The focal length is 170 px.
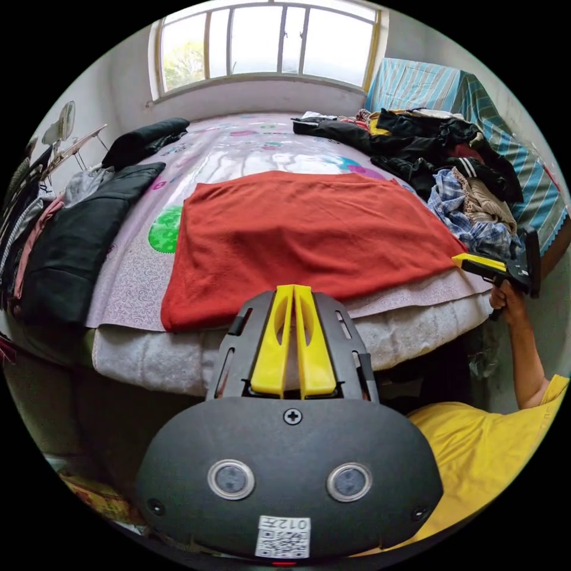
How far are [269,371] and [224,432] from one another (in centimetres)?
3.2

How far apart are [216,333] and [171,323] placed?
0.06m

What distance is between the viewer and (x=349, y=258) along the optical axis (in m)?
0.26

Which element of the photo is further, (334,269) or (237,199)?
(237,199)

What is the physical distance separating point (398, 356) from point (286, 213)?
0.994 ft

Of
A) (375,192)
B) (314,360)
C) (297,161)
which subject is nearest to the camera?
(314,360)

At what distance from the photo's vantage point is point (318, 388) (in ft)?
0.20

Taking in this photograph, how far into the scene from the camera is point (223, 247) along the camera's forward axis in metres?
0.24

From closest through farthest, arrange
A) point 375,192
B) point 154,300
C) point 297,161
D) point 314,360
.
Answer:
point 314,360 → point 154,300 → point 375,192 → point 297,161

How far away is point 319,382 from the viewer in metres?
0.06

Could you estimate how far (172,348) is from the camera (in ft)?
0.61

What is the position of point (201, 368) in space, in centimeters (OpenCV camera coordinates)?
(-10.7, 9.9, 18.3)

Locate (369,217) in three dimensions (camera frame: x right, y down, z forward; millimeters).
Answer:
(179, -157, 313)

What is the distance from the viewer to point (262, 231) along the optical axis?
24.5 centimetres

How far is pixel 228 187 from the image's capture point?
0.34m

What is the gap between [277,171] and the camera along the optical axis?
0.39 meters

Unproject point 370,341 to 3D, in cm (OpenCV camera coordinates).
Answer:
(11.6, 7.0, 20.8)

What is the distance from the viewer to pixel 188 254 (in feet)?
0.80

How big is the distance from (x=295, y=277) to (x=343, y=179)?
1.287 feet

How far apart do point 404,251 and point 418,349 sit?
184mm

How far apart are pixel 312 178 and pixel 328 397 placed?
49.4cm

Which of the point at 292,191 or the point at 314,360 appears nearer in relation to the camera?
the point at 314,360

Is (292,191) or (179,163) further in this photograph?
(179,163)
